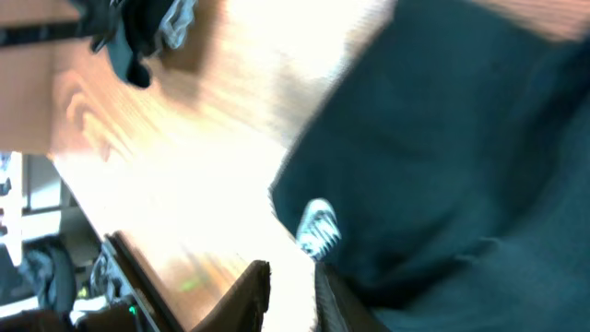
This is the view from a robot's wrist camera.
sensor-to-spot at [146, 203] distance - 40.0 centimetres.
sensor-to-spot at [76, 152] distance - 57.2 centimetres.
lens-to-spot at [583, 259] distance - 12.3 centimetres.
the spot at [528, 119] distance from lens - 13.2 centimetres.
measured depth of the spot at [209, 114] - 29.9 centimetres.
